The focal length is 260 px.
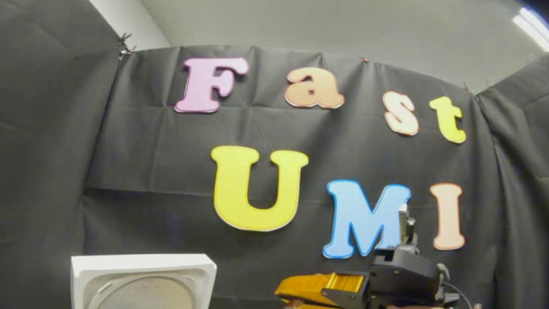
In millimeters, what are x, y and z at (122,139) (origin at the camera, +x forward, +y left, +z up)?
(920, 609, 93)

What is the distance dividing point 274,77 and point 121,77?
73.0cm

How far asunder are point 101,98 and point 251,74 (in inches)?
26.82

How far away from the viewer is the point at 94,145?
0.883 m

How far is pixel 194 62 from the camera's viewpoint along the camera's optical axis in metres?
1.121

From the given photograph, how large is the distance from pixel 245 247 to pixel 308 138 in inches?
20.83

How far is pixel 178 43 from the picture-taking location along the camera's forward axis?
100.04 inches

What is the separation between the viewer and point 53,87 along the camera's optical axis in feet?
2.139

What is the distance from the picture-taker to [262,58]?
1.172 meters

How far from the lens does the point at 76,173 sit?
764 millimetres

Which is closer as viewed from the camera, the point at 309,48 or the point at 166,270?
the point at 166,270

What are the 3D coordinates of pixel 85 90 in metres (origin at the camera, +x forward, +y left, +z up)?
(0.838, 0.749, 0.351)

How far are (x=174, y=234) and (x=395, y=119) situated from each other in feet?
3.490

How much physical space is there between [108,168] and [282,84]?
830mm

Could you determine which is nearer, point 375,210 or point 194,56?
point 375,210

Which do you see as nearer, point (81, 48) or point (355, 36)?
point (81, 48)

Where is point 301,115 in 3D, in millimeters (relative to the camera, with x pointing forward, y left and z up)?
(1050, -114, 183)

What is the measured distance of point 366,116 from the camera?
1.068 metres

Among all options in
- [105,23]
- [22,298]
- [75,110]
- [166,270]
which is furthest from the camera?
[105,23]

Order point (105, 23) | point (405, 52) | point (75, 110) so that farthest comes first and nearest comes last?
point (405, 52)
point (105, 23)
point (75, 110)

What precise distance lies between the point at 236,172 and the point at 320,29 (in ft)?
6.747

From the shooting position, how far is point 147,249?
769mm

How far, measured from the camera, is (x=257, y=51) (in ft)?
3.920
